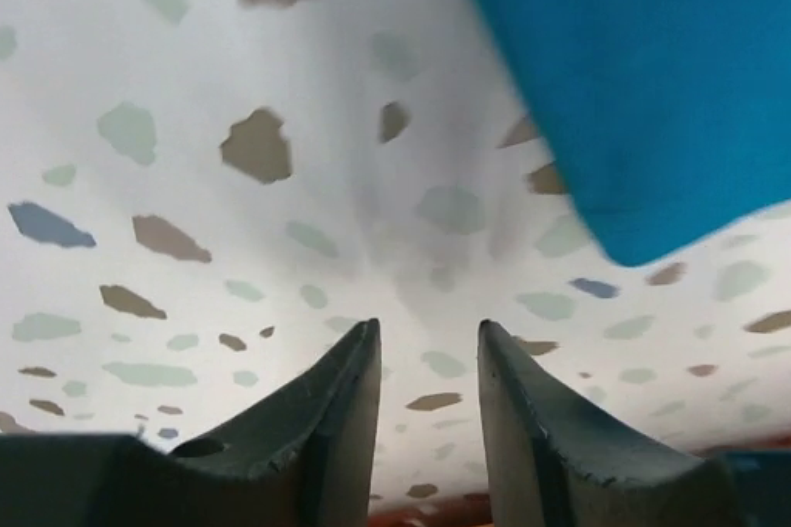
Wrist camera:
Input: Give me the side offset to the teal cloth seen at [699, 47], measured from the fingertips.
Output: 2 inches to the right.
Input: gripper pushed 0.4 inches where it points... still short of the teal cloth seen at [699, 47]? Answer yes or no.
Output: yes
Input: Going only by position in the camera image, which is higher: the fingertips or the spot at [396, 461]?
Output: The fingertips.
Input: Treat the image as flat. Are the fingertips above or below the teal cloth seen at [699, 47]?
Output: Below.
